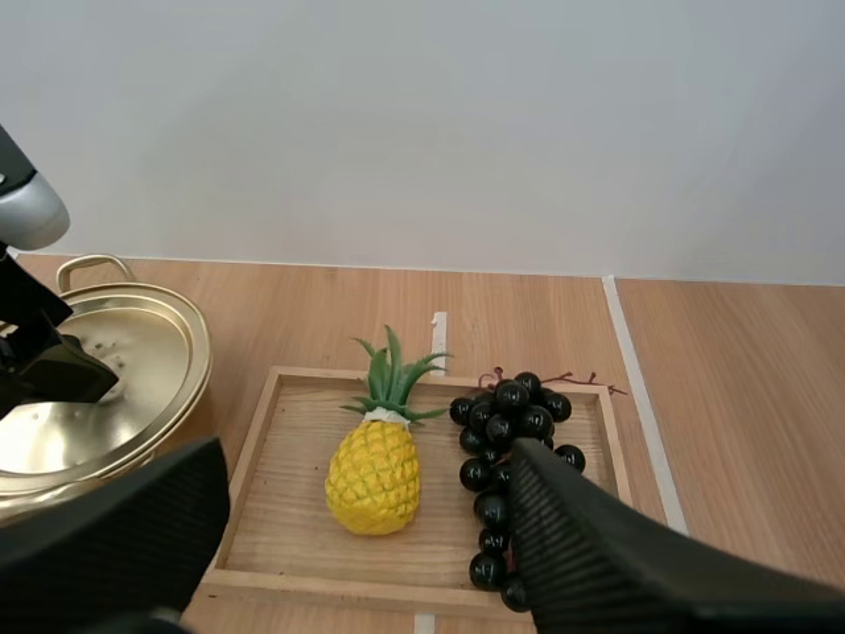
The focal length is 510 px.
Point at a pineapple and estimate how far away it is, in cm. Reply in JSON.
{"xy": [374, 469], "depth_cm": 29.7}
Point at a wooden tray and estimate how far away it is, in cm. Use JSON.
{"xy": [285, 548], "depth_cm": 32.2}
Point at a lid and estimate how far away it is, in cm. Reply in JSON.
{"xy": [145, 330], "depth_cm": 36.5}
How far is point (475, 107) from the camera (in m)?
0.391
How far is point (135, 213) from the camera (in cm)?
48.6
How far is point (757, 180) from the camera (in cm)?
42.4
